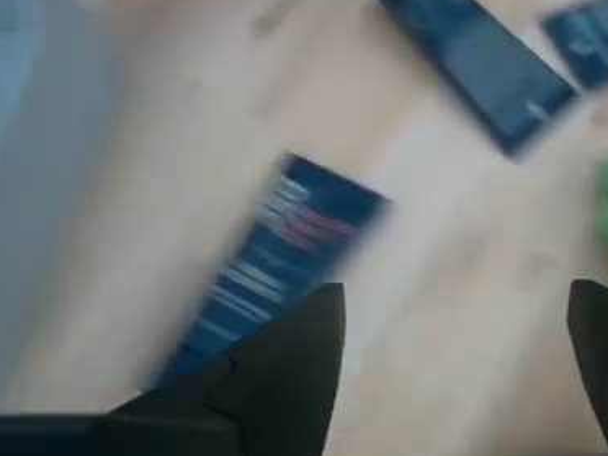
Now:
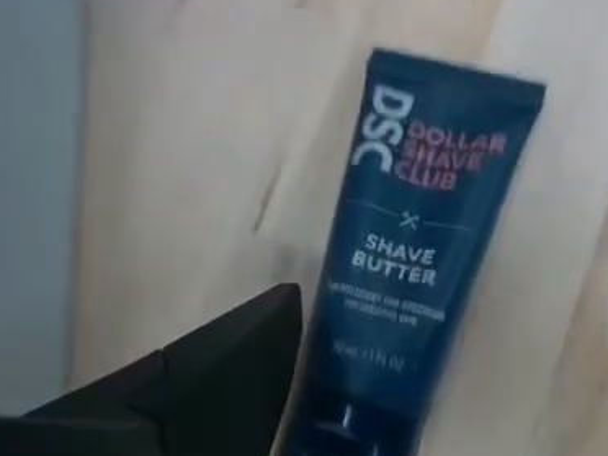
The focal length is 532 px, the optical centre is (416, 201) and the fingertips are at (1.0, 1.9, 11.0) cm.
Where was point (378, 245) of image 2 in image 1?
[249, 268]
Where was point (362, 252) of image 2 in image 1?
[238, 270]
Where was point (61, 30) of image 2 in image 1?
[105, 96]
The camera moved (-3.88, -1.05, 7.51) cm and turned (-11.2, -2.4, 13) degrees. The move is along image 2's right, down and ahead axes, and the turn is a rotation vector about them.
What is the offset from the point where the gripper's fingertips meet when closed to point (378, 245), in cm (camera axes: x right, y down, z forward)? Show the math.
Same point in image 1: (249, 268)
Lens distortion: small
With the camera's turn undone = (249, 268) rotated by (11.2, 2.4, -13) degrees = (282, 197)
Parallax in x = 282 - 378 = -96 px
Pixels from centre = 282 - 416 = -134 px
Depth = (focal length * move right - pixels from centre * move ahead) / parallax = (532 * (-3.88) - (-134) * 7.51) / (-96) = (-2064.16 - (-1006.34)) / (-96) = -1057.82 / (-96) = 11.0 cm
Right of the camera = (x - centre x) * depth / focal length = (378 - 416) * 11.0 / 532 = -0.8 cm
Down from the camera = (y - centre y) * depth / focal length = (245 - 201) * 11.0 / 532 = 0.9 cm
From the fingertips = (right, down, depth) - fingertips = (-0.8, 0.9, 11.0) - (1.0, 1.9, 11.0) = (-1.8, -1.0, 0.0) cm
Would the fingertips close on that exact spot? yes
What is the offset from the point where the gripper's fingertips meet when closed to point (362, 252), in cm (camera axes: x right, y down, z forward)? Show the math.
Same point in image 1: (238, 270)
Lens distortion: small
With the camera's turn undone = (238, 270) rotated by (11.2, 2.4, -13) degrees = (272, 201)
Parallax in x = 272 - 362 = -90 px
Pixels from centre = 272 - 416 = -144 px
Depth = (focal length * move right - pixels from centre * move ahead) / parallax = (532 * (-3.88) - (-144) * 7.51) / (-90) = (-2064.16 - (-1081.44)) / (-90) = -982.72 / (-90) = 10.9 cm
Right of the camera = (x - centre x) * depth / focal length = (362 - 416) * 10.9 / 532 = -1.1 cm
Down from the camera = (y - centre y) * depth / focal length = (252 - 201) * 10.9 / 532 = 1.0 cm
From the fingertips = (right, down, depth) - fingertips = (-1.1, 1.0, 10.9) - (1.0, 1.9, 11.0) = (-2.1, -0.9, -0.1) cm
Would the fingertips close on that exact spot? maybe
